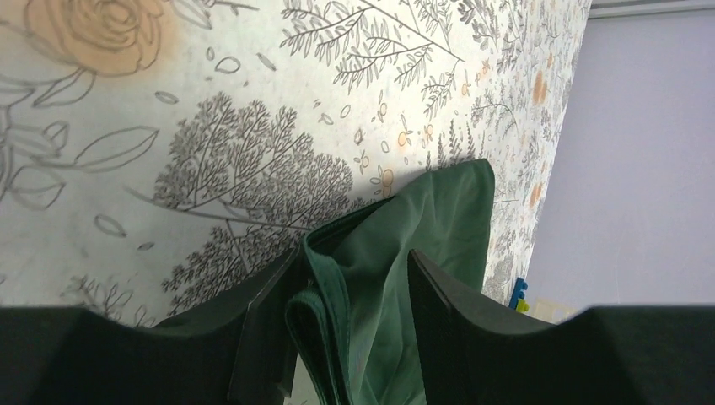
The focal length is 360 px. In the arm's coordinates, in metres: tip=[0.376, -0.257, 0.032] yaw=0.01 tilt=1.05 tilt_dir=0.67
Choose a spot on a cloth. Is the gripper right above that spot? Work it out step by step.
Cloth: at (438, 221)
Where the gripper would land: (323, 242)
Error right in the image ≈ 0.102 m
Error up in the image ≈ -0.018 m (measured parallel to the ground, though from here the point appears above the landing spot)
Image right, in the arm's axes = (cos(yaw), sin(yaw)) = (cos(0.01), sin(0.01)) = (1.000, 0.010)
Image up, in the arm's axes = (-sin(yaw), cos(yaw)) = (-0.010, 1.000)
Move = error right · image right + error up · image up = 0.102 · (1.000, 0.010) + (-0.018) · (-0.010, 1.000) = (0.102, -0.017) m
New position = tip + move = (0.376, -0.257) + (0.102, -0.017) = (0.478, -0.274) m
Distance to move = √(0.102² + (-0.017)²) = 0.103 m
Lined up (within 0.02 m)? 0.103 ≥ 0.02, so no
